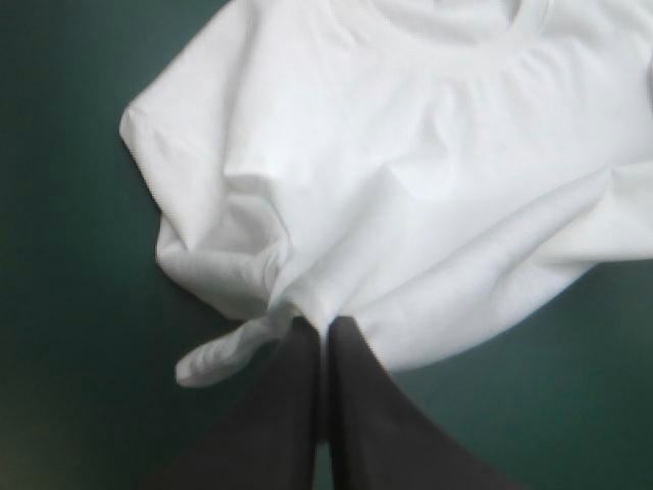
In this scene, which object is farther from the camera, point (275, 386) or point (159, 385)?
point (159, 385)

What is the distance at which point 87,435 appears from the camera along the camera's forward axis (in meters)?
0.265

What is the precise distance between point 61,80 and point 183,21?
84mm

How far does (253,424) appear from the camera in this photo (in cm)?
7.4

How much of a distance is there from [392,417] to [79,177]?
0.273m

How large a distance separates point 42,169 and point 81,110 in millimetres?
42

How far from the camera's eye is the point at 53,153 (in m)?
0.297

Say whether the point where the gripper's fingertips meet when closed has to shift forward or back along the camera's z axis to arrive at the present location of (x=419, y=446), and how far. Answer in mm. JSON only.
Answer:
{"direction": "back", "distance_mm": 52}

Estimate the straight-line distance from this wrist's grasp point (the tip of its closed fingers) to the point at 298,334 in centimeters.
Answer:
1.9

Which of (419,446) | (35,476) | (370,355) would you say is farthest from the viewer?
(35,476)

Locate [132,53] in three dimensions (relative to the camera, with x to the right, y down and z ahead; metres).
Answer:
(-0.120, -0.105, 0.320)

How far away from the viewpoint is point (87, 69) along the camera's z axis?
0.312 m

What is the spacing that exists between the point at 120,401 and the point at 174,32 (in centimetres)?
22.6

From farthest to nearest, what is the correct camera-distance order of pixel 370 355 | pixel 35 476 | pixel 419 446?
pixel 35 476 > pixel 370 355 > pixel 419 446

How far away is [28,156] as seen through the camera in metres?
0.294

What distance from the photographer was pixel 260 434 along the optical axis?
71 mm

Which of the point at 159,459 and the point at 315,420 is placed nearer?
the point at 315,420

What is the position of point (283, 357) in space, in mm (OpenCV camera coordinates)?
(-7, 26, 95)

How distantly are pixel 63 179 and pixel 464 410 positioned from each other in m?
0.272

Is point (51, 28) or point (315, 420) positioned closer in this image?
point (315, 420)

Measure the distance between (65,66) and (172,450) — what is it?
0.233 m

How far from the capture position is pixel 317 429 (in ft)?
0.344

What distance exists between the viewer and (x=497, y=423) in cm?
30.6

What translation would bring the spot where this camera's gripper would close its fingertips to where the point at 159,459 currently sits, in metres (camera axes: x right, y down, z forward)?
(-0.086, 0.093, 0.145)

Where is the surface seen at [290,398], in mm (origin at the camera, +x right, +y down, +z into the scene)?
(-5, 29, 81)

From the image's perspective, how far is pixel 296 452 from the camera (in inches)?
2.63

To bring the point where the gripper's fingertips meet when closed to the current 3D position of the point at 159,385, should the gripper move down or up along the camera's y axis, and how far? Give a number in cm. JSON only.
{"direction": "down", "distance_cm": 5.8}
